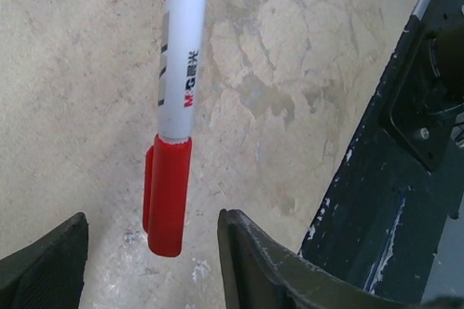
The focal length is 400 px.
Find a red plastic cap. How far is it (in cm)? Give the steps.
Position in the image: (168, 157)
Endpoints: (145, 194), (185, 198)
Apparent size = sqrt((185 - 145)^2 + (198 - 194)^2) = 40 px
True size: about 1.2 cm
Distance from the camera = focal length * true size / apparent size = 400 * 1.2 / 40 = 12.0 cm
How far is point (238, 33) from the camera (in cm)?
26.1
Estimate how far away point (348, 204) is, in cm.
27.9
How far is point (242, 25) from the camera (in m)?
0.26
